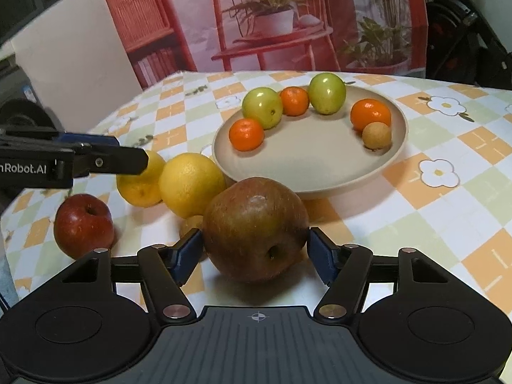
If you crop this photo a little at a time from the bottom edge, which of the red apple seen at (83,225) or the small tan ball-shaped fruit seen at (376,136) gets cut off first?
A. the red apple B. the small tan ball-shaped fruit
A
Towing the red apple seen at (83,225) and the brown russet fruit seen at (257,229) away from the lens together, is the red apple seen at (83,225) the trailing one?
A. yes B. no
B
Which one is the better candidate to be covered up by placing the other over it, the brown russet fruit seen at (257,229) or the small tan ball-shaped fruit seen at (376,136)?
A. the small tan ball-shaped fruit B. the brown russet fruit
A
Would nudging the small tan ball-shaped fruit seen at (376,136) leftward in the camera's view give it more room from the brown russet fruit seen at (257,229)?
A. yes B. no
B
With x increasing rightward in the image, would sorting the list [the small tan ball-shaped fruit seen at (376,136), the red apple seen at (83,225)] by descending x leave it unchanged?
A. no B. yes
B
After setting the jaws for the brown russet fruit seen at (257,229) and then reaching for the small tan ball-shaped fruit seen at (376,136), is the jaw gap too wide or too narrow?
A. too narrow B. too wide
B
